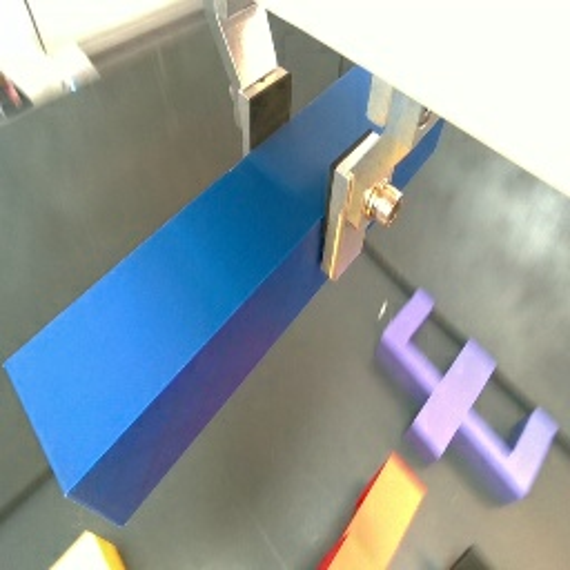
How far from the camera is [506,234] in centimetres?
36.7

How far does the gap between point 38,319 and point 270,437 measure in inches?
8.47

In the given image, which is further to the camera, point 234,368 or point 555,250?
point 555,250

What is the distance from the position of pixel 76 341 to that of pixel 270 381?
0.259 m

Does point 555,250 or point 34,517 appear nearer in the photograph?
point 34,517

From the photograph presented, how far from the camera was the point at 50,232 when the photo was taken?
0.946 feet

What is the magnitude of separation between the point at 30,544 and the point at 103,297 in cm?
26.4

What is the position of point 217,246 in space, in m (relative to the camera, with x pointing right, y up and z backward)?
(-0.023, 0.012, -0.130)

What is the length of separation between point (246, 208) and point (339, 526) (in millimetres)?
249

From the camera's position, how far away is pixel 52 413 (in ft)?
0.330

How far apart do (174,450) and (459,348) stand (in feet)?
1.157

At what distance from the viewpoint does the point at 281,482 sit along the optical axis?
31.4cm

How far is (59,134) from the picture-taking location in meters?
0.288

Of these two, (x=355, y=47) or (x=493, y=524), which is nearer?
(x=355, y=47)

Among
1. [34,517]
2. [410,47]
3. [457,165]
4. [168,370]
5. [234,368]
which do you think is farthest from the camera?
[457,165]

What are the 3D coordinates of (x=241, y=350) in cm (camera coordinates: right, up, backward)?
(-1.4, -1.8, -13.5)

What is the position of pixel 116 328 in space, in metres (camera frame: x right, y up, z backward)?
(-0.053, -0.010, -0.113)

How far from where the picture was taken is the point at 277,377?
0.359 m

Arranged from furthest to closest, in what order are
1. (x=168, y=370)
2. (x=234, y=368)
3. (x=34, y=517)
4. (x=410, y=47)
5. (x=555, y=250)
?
1. (x=555, y=250)
2. (x=34, y=517)
3. (x=234, y=368)
4. (x=168, y=370)
5. (x=410, y=47)

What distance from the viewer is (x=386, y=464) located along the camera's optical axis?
10.25 inches

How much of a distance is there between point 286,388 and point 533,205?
0.290 m

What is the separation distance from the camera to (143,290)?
120 mm

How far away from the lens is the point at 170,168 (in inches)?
13.35
